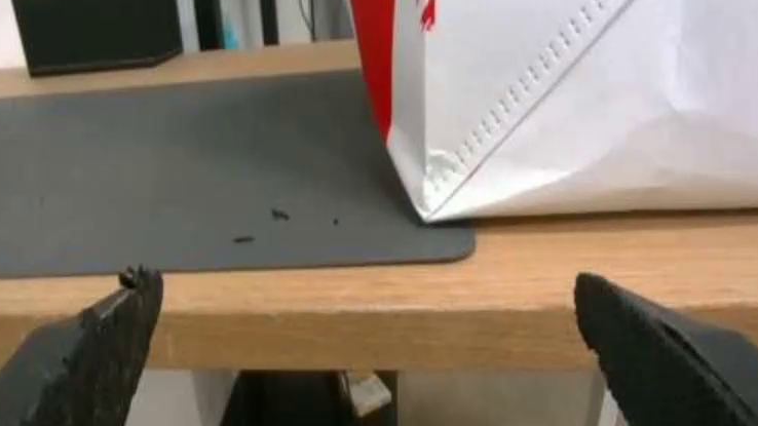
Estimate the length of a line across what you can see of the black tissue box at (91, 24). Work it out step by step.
Actual span ≈ 23.2 cm
Opposite edges: (20, 33), (178, 15)
Span in the image = √((178 − 20)² + (33 − 15)²) = 159 px
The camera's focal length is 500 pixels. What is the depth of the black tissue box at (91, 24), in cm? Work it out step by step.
Depth = focal length × actual span / span in the image = 500 × 23.2 / 159 = 73.0 cm
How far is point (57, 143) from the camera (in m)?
0.454
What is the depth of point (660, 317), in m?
0.097
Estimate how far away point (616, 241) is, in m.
0.227
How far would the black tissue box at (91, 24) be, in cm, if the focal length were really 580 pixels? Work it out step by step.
Depth = focal length × actual span / span in the image = 580 × 23.2 / 159 = 84.6 cm
